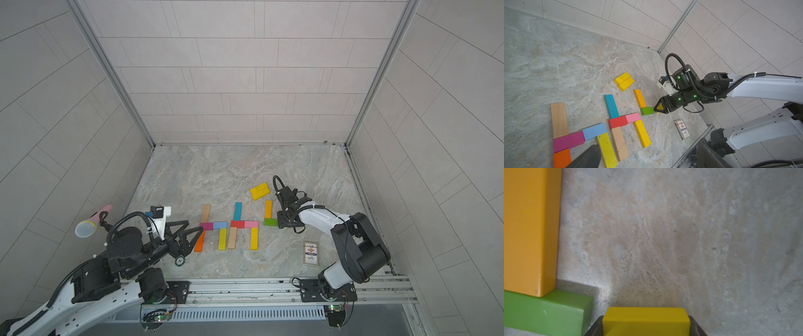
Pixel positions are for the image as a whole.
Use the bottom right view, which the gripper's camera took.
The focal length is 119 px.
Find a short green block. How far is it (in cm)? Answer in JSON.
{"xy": [544, 315], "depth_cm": 8.8}
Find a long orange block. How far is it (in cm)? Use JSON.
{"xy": [527, 217], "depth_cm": 7.6}
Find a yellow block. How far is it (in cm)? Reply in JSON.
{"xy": [646, 330], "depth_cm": 7.7}
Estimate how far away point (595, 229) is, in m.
0.090
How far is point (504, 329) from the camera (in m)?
0.108
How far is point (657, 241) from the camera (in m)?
0.091
